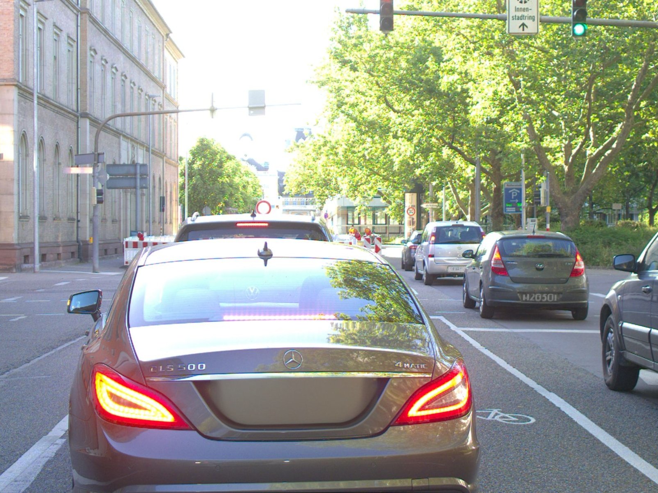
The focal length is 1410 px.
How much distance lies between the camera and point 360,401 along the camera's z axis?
5648 millimetres

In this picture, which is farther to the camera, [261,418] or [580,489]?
[580,489]

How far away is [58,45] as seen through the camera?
49822 millimetres

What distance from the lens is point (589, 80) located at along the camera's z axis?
47.3 meters

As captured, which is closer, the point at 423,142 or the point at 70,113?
the point at 70,113

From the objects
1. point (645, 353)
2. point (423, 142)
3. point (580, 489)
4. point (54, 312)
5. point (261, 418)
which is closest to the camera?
point (261, 418)

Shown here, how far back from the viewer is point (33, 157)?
1831 inches

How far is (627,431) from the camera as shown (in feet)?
35.3

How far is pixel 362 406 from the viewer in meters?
5.75

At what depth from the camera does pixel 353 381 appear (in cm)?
577

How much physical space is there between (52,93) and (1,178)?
10.4 feet

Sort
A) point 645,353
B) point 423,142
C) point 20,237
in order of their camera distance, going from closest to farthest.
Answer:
point 645,353, point 20,237, point 423,142

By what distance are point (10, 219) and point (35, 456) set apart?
35932 mm

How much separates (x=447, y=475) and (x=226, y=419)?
36.6 inches

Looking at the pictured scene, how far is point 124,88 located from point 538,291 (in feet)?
144

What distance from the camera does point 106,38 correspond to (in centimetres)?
5859

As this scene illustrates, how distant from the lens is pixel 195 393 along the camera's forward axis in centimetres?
567

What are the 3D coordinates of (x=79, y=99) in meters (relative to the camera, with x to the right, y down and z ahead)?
(-9.54, -5.58, 53.77)

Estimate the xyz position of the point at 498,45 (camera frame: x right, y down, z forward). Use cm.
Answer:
(569, -670, 4724)

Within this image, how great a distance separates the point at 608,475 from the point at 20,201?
123 feet

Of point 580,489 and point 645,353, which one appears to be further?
point 645,353

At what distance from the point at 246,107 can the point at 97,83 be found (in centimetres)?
1110

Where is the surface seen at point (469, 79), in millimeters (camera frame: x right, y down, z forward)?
(5661, -6692, 56663)
